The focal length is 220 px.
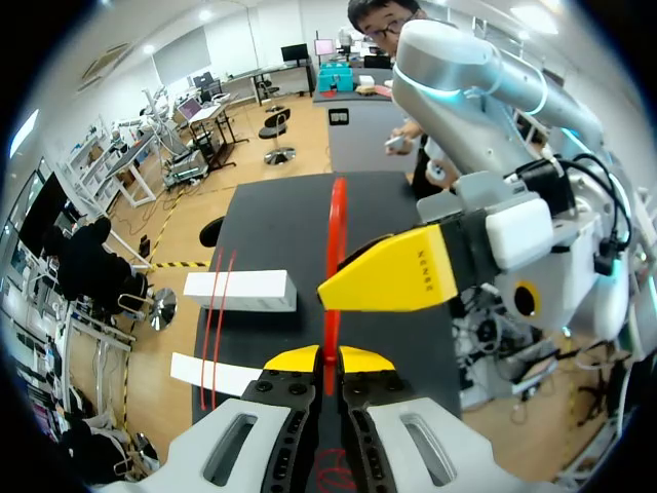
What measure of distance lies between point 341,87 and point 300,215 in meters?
1.44

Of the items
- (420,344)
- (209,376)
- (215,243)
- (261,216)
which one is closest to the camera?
(209,376)

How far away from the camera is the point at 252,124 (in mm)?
2965

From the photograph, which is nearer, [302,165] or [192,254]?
[192,254]

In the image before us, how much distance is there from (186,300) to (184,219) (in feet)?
3.20

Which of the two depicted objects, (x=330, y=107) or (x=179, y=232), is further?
(x=179, y=232)

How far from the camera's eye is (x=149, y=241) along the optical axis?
1.75 metres

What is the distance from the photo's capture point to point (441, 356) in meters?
0.44

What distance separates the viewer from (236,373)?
1.150ft

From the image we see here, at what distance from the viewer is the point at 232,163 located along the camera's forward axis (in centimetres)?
228.6

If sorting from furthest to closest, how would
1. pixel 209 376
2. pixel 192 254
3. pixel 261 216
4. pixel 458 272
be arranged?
pixel 192 254 → pixel 261 216 → pixel 209 376 → pixel 458 272

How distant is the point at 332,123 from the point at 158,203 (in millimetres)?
2395

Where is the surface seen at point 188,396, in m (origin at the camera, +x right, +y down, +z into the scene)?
(-1.010, 0.999, 1.014)

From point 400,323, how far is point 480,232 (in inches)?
18.75

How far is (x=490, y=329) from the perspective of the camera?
934 mm

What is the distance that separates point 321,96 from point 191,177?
184.4 centimetres

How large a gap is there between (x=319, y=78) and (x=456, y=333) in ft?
6.79

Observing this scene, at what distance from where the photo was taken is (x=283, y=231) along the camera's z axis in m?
0.67

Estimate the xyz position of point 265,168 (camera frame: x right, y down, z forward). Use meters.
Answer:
(-0.750, -0.938, 2.197)

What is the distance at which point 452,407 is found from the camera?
364mm

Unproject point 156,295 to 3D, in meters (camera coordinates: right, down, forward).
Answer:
(-1.529, 0.359, 1.399)

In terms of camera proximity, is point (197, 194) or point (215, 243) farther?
point (197, 194)

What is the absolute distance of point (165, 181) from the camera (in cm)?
213.2
